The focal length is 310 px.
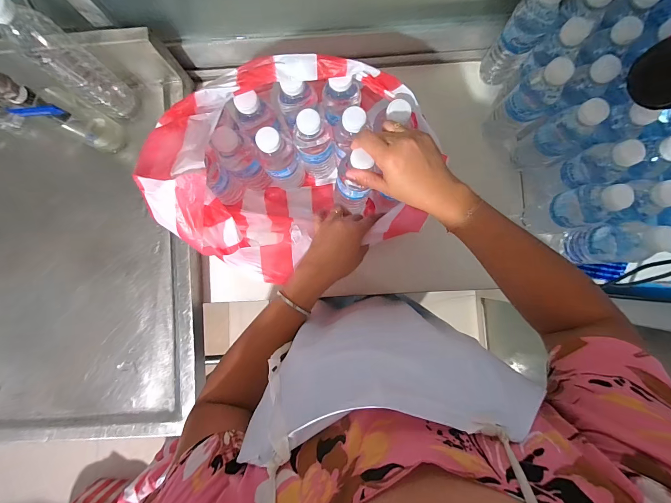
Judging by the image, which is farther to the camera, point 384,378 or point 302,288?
point 302,288

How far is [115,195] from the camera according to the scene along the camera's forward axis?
642mm

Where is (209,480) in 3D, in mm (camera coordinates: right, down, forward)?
(-100, 182, 244)

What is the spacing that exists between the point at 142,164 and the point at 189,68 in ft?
1.144

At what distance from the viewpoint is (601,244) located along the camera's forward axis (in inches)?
17.25

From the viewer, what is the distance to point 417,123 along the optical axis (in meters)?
0.423

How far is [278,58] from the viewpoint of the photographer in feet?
1.235

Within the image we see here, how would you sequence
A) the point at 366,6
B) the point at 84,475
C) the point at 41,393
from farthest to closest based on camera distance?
the point at 84,475 → the point at 366,6 → the point at 41,393

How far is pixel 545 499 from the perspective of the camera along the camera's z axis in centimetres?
17.7

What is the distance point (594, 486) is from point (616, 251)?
14.02 inches

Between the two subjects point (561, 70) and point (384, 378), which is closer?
point (384, 378)

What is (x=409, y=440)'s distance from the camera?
212mm

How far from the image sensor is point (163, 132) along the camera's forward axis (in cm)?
33.9

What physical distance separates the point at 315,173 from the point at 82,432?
1.952ft

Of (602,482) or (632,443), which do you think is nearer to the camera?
(602,482)

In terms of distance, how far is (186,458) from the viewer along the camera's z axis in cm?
27.7

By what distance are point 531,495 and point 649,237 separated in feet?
1.230

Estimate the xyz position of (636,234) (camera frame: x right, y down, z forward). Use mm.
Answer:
(386, -22, 396)

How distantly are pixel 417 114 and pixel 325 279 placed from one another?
0.835 ft

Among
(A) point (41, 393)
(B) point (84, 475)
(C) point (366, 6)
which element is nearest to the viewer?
(A) point (41, 393)

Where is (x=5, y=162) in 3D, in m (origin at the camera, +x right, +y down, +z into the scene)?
(-0.704, -0.190, 0.658)

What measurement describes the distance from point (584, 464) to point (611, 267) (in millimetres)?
486

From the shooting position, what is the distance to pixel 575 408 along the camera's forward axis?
9.71 inches
